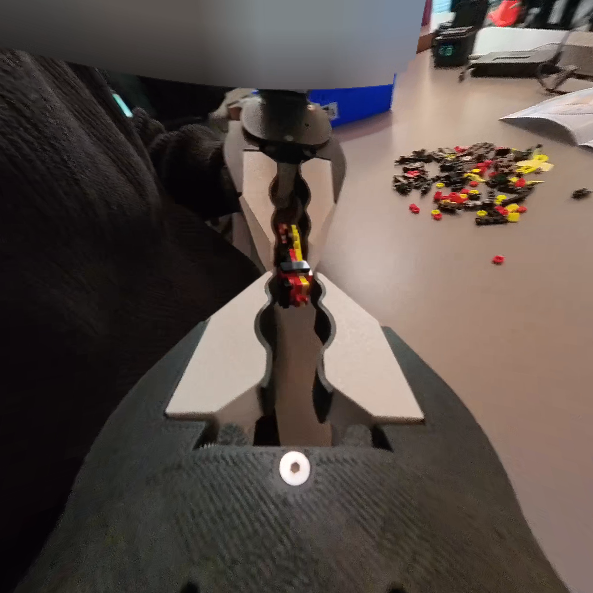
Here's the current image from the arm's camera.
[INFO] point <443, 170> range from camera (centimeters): 34.7
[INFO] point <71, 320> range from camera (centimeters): 13.6
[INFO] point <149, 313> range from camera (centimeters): 18.8
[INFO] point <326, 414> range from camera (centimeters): 7.7
